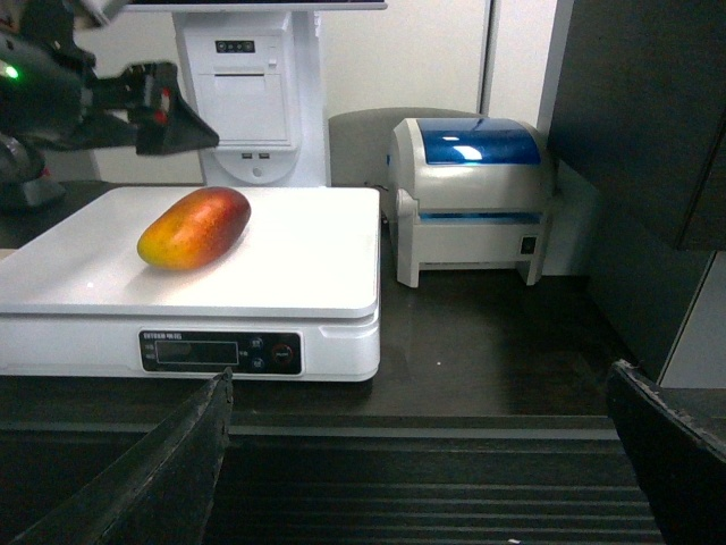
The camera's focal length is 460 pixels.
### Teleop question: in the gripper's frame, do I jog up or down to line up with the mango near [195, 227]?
In the gripper's own frame, the vertical direction toward the mango near [195, 227] is down.

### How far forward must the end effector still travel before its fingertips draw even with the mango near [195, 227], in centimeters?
27.7 cm.

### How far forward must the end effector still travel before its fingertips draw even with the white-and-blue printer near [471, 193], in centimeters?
39.5 cm.

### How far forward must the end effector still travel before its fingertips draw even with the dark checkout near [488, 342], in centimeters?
29.8 cm.

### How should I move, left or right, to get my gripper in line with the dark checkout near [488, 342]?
Should be right.

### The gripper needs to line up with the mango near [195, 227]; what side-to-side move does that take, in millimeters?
Roughly 160 mm to the left.

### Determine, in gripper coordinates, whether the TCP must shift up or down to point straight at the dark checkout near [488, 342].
To aim directly at the dark checkout near [488, 342], the end effector must shift, in its own frame, down.

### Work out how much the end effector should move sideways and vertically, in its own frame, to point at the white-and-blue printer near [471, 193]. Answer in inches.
Shift 3.6 in to the right and 3.7 in down.

